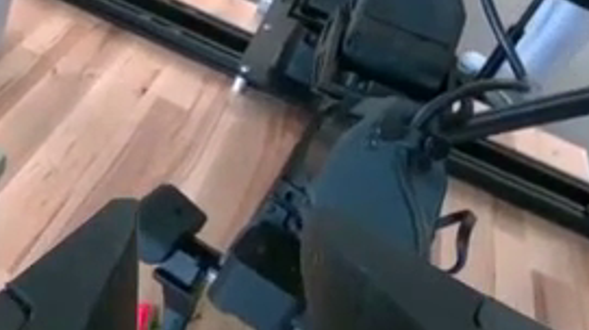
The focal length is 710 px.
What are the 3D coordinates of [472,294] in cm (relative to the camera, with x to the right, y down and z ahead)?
(1.8, 1.4, 8.1)

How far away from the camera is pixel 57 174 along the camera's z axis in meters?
0.55

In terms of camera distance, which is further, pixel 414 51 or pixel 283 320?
pixel 414 51

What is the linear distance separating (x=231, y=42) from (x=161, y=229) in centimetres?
40.6

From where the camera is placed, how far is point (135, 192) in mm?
572

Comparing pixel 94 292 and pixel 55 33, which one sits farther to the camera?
pixel 55 33

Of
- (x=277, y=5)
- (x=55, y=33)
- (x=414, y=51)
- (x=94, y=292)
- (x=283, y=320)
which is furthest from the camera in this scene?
(x=277, y=5)

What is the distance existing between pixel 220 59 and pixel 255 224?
37.9cm

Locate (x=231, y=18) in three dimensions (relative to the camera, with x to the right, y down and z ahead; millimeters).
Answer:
(-78, -179, 850)

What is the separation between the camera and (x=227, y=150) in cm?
66.0

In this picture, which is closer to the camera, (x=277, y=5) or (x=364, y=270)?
(x=364, y=270)

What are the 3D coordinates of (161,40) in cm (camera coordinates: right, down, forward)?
(-14.5, -13.6, 74.9)

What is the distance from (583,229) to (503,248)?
4.52 inches

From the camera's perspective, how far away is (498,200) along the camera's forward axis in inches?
30.31

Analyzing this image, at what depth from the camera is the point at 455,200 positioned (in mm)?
741

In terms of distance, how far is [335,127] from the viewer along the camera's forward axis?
387 mm

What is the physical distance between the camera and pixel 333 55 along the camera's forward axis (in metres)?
0.41

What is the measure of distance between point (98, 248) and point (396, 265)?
0.04m

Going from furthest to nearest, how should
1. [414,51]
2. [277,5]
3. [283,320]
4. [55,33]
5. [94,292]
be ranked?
[277,5], [55,33], [414,51], [283,320], [94,292]

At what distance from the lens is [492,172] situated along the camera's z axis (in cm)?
77.7

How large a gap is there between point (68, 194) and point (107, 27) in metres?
0.26

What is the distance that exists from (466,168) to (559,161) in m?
0.15

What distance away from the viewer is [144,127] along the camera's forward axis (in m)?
0.64
